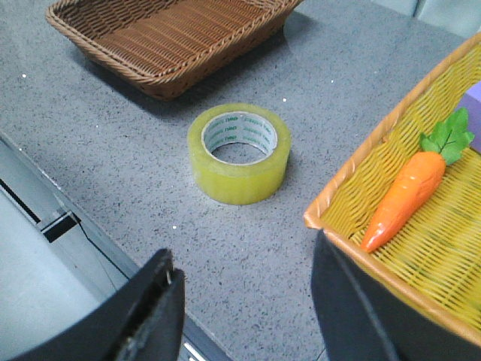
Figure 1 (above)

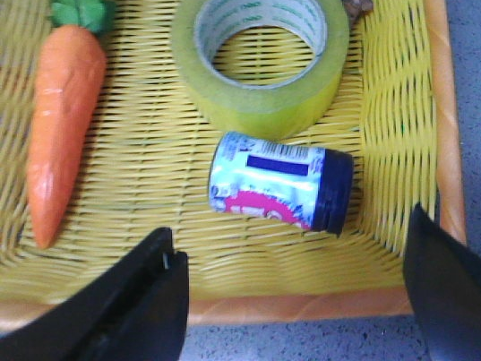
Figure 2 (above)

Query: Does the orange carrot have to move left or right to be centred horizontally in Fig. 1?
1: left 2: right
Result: 1
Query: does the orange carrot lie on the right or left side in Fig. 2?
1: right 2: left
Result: 2
